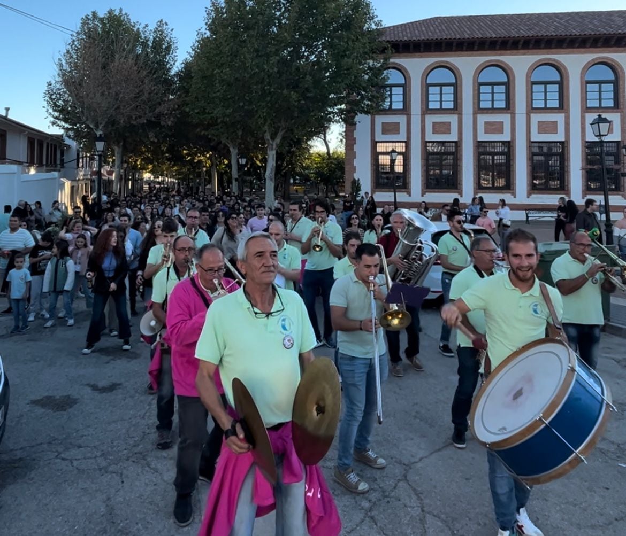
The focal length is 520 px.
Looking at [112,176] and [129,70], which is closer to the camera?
[129,70]

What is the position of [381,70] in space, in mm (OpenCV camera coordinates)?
(3481, -10074, 26531)

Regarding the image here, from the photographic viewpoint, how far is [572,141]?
28.7 m

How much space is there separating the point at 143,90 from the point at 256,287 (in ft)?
95.0

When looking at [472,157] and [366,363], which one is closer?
[366,363]

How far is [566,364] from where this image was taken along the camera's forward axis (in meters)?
2.59

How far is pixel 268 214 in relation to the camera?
12.4 meters

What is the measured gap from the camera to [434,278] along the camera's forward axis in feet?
30.9

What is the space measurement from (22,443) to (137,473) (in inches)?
50.1

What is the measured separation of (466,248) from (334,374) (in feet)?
16.6

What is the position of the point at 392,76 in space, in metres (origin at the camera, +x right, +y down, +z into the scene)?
(4.46, -10.69, 29.02)

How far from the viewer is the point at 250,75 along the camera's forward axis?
902 inches

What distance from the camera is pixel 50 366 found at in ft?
21.5

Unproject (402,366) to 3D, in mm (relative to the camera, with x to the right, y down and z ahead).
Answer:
(1121, 1239, 6543)

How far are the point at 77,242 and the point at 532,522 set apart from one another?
845 centimetres

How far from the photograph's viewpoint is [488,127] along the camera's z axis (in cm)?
2892

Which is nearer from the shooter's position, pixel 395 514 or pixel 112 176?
pixel 395 514

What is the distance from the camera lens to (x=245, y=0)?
23797 mm

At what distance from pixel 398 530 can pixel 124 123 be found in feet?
96.2

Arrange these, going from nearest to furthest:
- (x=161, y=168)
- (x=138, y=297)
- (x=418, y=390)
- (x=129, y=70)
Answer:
(x=418, y=390) < (x=138, y=297) < (x=129, y=70) < (x=161, y=168)

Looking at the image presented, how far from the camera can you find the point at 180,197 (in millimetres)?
29062

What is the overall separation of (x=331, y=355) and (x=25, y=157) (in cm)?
3621

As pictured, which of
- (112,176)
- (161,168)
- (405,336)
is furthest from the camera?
(161,168)
